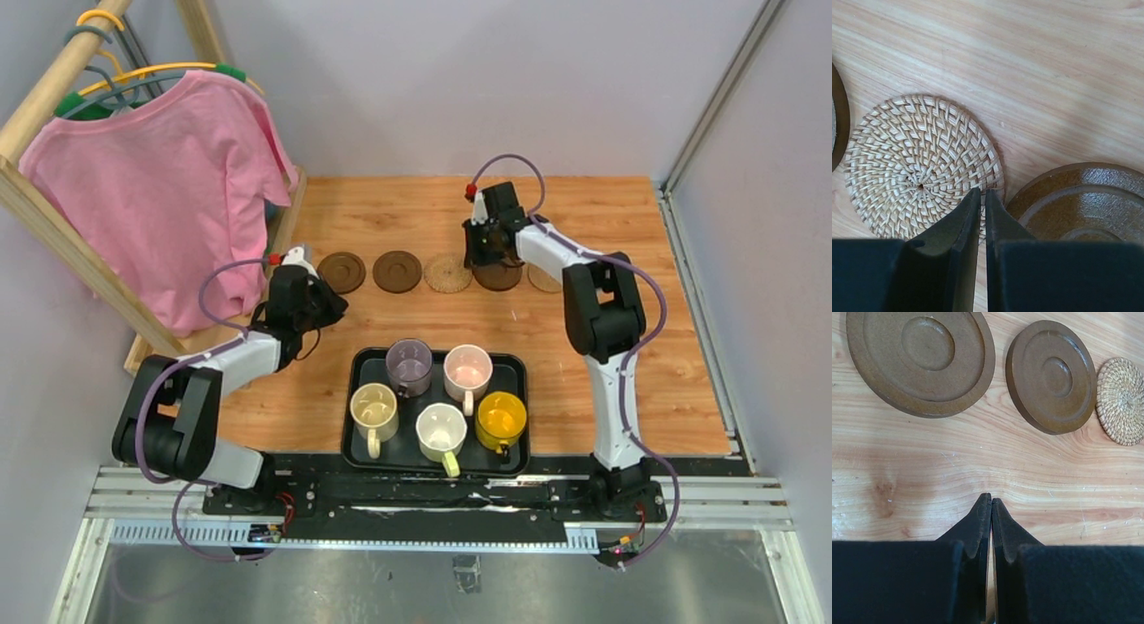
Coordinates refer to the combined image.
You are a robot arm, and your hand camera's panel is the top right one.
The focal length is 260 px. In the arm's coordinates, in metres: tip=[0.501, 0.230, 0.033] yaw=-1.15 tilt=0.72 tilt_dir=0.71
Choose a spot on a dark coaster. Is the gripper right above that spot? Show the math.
Dark coaster: at (1111, 224)
Going straight down, the gripper lands at: (987, 191)
Gap right in the picture ~ 0.069 m
Gap up in the picture ~ -0.011 m
Picture right, in the arm's axes = (cos(yaw), sin(yaw)) = (cos(-1.15), sin(-1.15)) = (0.408, -0.913)
Picture up, in the arm's axes = (-sin(yaw), cos(yaw)) = (0.913, 0.408)
Move = gap right * picture right + gap up * picture up = 0.069 * (0.408, -0.913) + (-0.011) * (0.913, 0.408) = (0.018, -0.067) m
New position = tip + move = (0.501, 0.230) + (0.018, -0.067) = (0.519, 0.163) m
Distance to move = sqrt(0.018**2 + (-0.067)**2) = 0.069 m
Lined up (within 0.02 m)? 0.069 >= 0.02, so no
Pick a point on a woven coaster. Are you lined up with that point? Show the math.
Woven coaster: at (918, 166)
Going straight down, the gripper lands at: (987, 191)
Gap right in the picture ~ -0.041 m
Gap up in the picture ~ 0.014 m
Picture right, in the arm's axes = (cos(yaw), sin(yaw)) = (cos(-1.15), sin(-1.15)) = (0.408, -0.913)
Picture up, in the arm's axes = (-sin(yaw), cos(yaw)) = (0.913, 0.408)
Move = gap right * picture right + gap up * picture up = -0.041 * (0.408, -0.913) + 0.014 * (0.913, 0.408) = (-0.004, 0.043) m
New position = tip + move = (0.501, 0.230) + (-0.004, 0.043) = (0.497, 0.273) m
Distance to move = sqrt((-0.004)**2 + 0.043**2) = 0.043 m
Lined up (within 0.02 m)? 0.043 >= 0.02, so no
